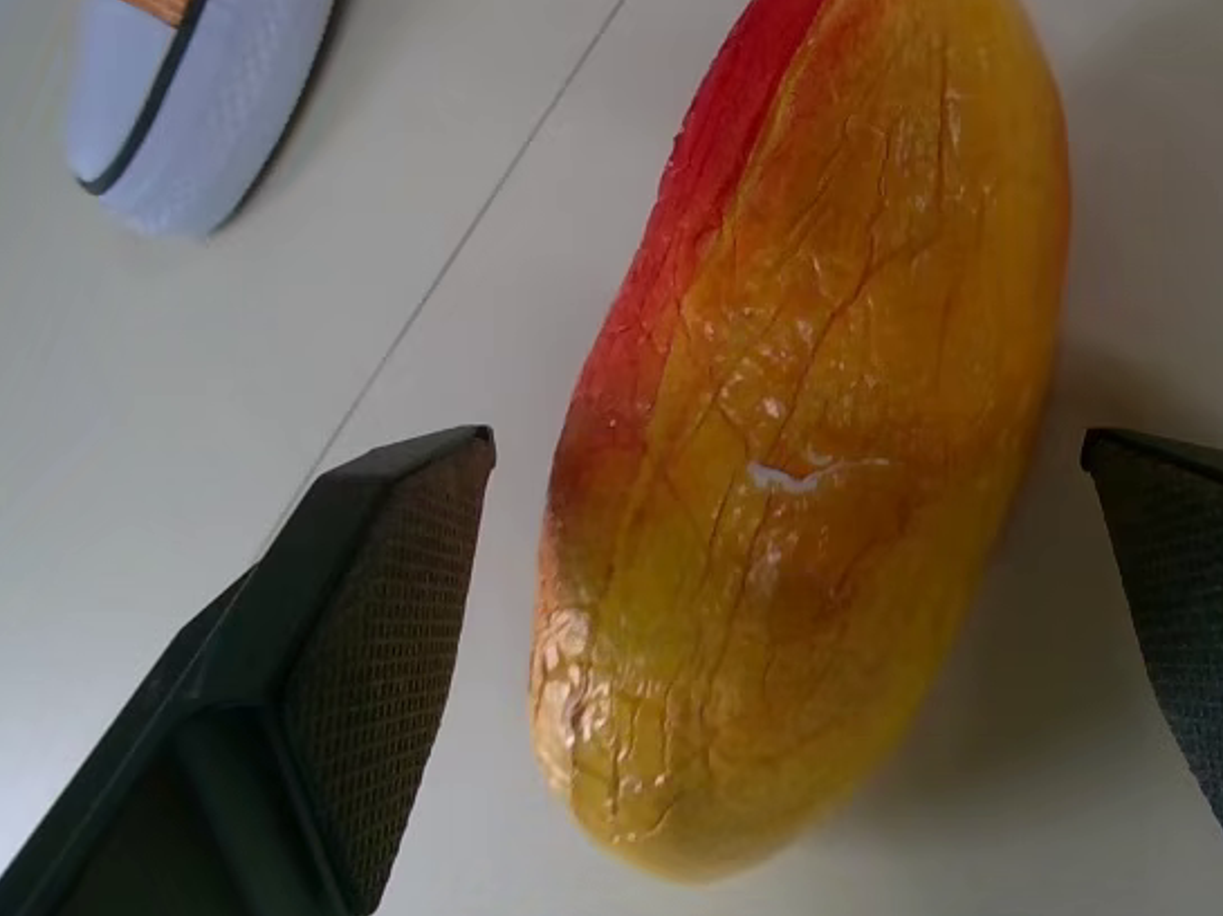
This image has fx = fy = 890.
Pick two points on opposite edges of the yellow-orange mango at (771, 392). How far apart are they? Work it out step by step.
Actual size ≈ 4.5 cm
Opposite edges: (604, 325), (1014, 489)
Apparent size = √((1014 − 604)² + (489 − 325)²) = 442 px
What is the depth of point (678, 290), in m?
0.085
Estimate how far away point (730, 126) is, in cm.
8.6
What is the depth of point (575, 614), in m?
0.090
